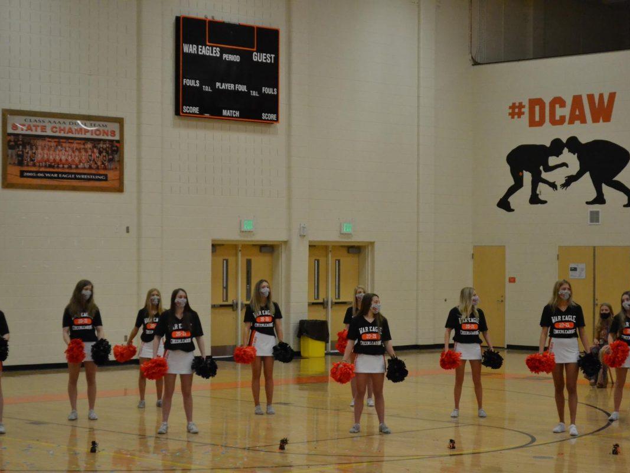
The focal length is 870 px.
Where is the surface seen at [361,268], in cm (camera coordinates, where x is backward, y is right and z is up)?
(-2154, 115, -79)

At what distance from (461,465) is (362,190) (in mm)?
12654

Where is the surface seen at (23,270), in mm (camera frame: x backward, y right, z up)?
(-16760, -5590, -651)

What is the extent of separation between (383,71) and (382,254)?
446 centimetres

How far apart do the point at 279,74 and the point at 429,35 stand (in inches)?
178

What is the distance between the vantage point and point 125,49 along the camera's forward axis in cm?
1794

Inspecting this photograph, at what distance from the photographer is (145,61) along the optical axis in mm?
18084

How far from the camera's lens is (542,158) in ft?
69.2

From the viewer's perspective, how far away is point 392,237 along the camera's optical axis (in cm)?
2145

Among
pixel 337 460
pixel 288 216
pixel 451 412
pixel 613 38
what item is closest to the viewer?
pixel 337 460

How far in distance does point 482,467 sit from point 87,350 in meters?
5.28

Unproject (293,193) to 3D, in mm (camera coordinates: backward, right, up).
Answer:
(-19907, -497, 989)

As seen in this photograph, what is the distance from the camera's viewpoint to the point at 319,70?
2042 centimetres

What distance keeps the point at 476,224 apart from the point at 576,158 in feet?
10.0

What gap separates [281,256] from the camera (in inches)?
789

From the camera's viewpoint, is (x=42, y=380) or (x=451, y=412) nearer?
(x=451, y=412)

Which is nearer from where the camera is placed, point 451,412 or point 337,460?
point 337,460

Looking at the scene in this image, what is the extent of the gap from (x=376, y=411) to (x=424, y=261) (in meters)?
10.9

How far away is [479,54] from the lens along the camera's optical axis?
22774 mm

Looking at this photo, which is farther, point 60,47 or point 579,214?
point 579,214

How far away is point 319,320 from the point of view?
20.4 m

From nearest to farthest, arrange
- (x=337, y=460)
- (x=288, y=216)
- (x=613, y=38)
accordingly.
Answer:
(x=337, y=460) < (x=288, y=216) < (x=613, y=38)

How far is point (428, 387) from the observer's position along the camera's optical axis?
15090 mm
